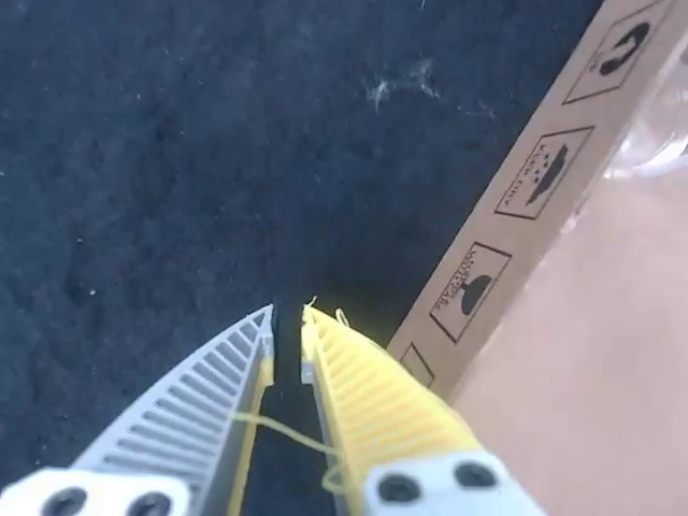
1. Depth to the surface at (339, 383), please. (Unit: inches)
It's 4.2 inches away.
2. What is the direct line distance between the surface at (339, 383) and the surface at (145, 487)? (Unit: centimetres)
Roughly 4.4 centimetres in a straight line.
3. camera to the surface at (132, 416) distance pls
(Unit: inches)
Around 3.7 inches.
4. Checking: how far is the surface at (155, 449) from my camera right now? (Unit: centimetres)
Approximately 8.8 centimetres.
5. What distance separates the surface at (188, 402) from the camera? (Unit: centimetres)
10.0 centimetres or so.
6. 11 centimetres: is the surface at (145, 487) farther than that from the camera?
No.
